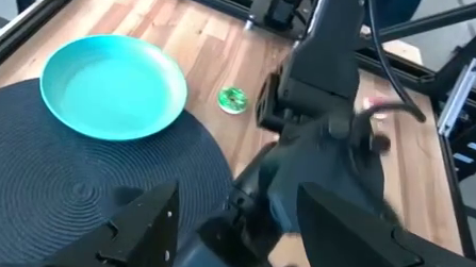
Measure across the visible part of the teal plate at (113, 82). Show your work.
Real size: about 20.1 cm
Opposite edges: (40, 87), (185, 87)
Size in pixels = 185 - 40 = 145 px
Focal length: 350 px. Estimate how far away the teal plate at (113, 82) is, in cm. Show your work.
Distance from the camera = focal length * real size / size in pixels = 350 * 20.1 / 145 = 48.5 cm
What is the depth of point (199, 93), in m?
0.573
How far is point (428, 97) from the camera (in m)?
0.754
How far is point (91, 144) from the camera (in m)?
0.456
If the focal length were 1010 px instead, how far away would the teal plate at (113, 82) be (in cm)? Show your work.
Distance from the camera = focal length * real size / size in pixels = 1010 * 20.1 / 145 = 140.0 cm
